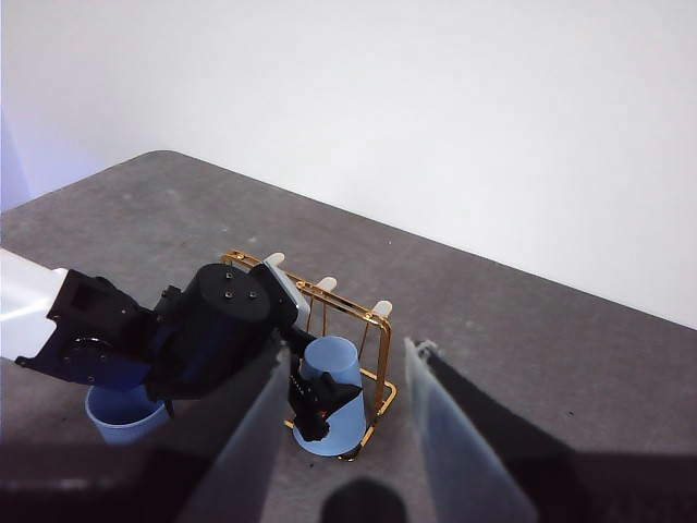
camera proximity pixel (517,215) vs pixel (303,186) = pixel (517,215)
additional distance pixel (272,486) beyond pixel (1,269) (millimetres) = 230
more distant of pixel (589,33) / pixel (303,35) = pixel (303,35)
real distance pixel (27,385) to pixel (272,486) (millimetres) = 336
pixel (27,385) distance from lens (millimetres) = 609
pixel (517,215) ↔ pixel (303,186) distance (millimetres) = 435
